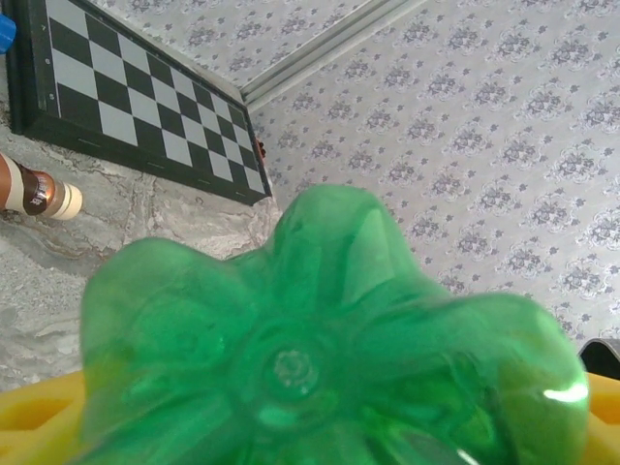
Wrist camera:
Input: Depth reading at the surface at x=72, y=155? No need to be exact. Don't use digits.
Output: fifteen inches
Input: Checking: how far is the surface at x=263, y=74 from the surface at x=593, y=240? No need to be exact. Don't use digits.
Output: twenty-seven inches
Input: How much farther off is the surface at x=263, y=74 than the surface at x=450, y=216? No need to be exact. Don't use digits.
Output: five inches
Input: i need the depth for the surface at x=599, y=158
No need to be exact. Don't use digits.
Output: twenty-three inches
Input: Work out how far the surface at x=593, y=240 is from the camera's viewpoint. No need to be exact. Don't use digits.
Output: twenty-three inches
